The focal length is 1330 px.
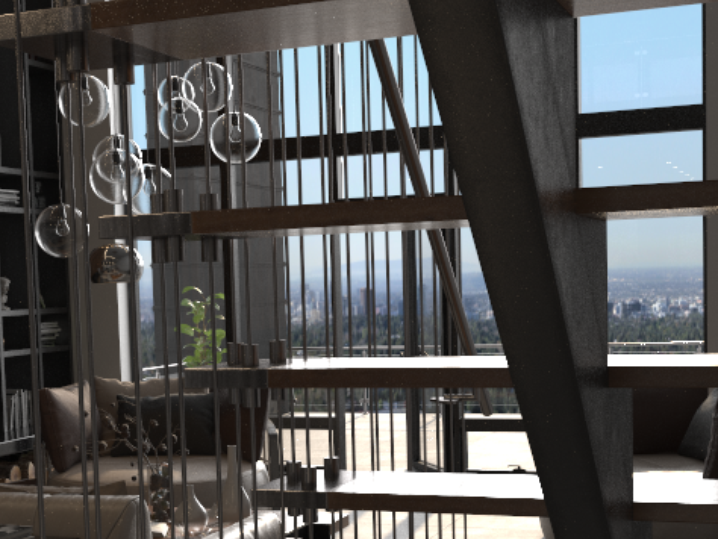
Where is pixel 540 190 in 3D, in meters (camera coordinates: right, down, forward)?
(0.18, -0.08, 1.36)

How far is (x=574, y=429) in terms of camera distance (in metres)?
1.63

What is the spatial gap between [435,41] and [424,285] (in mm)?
8779

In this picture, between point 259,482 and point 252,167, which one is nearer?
point 259,482

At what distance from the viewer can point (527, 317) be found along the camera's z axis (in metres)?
1.49

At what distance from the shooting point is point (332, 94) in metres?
9.69

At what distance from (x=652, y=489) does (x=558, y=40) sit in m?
0.92

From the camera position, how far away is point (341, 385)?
1.91 m

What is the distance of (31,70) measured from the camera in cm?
1007

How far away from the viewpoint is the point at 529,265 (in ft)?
4.68

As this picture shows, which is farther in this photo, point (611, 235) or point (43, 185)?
point (43, 185)

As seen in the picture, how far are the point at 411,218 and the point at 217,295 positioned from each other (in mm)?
8550

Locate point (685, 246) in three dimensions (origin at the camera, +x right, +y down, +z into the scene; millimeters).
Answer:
(2142, -138, 9021)

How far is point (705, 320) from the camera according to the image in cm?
888

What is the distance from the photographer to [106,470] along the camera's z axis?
754cm

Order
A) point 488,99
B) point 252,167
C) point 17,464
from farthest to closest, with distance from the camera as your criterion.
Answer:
point 252,167, point 17,464, point 488,99

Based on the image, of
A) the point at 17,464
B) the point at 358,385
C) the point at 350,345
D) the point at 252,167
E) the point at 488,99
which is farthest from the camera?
the point at 252,167

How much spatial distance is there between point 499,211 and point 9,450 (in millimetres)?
7888

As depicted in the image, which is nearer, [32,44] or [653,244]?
[32,44]

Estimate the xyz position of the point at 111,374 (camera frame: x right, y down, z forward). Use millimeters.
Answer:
(-1911, 811, 10094)

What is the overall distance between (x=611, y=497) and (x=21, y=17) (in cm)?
98

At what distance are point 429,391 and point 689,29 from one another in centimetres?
308

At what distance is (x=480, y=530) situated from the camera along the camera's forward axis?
7.61m
